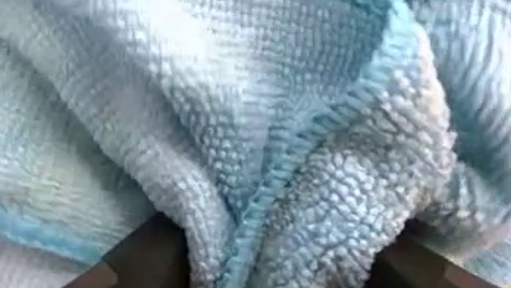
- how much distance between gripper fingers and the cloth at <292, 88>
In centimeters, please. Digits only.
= 3.8
